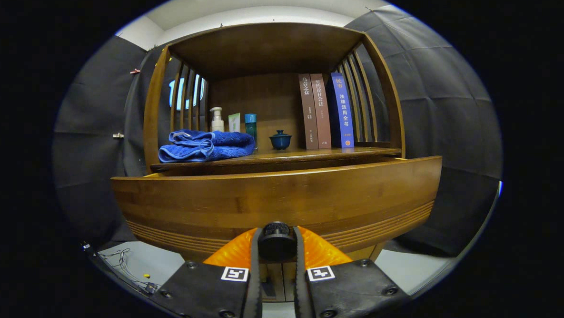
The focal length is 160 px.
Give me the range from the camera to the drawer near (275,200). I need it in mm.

About 143 mm.

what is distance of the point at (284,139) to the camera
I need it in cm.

About 47.6 cm.

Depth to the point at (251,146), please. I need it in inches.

About 15.1 in.

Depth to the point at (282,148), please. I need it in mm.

About 489 mm.

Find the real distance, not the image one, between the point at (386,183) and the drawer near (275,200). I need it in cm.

About 12.6 cm.

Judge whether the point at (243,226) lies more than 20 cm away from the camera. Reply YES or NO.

NO.

